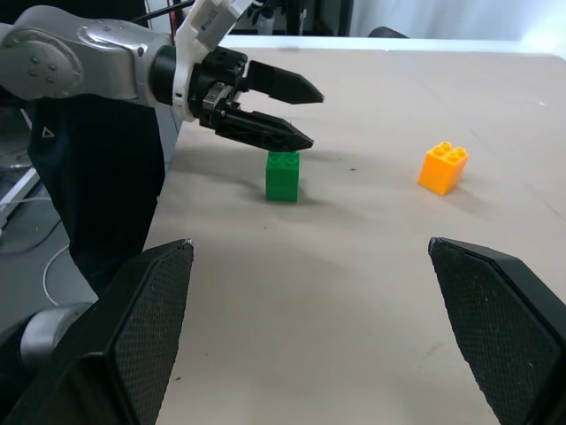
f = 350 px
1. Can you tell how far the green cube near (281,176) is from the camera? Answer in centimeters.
31.7
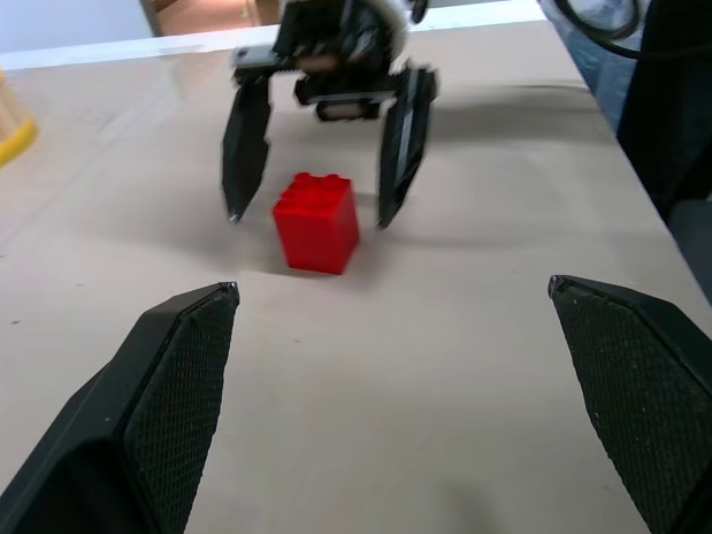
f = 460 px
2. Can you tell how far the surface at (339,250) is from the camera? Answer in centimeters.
22.4
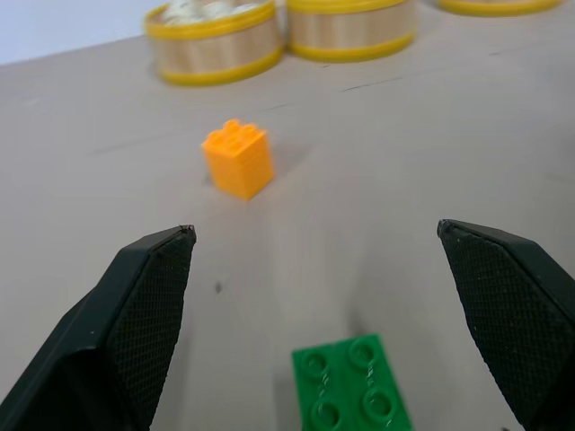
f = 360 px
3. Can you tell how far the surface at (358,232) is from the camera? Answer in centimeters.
19.3
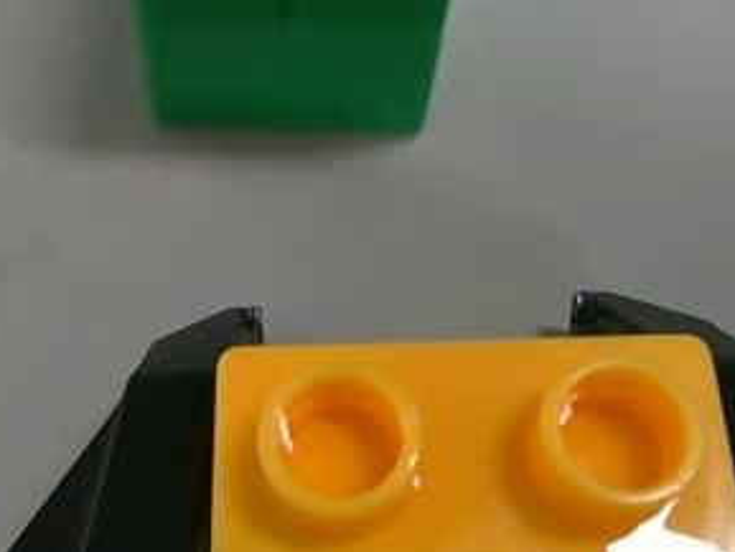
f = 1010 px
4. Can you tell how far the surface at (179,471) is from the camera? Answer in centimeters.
6.9
